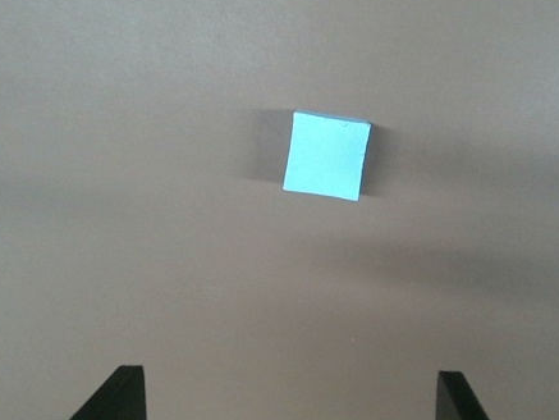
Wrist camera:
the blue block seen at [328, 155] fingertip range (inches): 9.2
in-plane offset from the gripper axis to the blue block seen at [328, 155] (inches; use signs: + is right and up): 0.6, 3.4
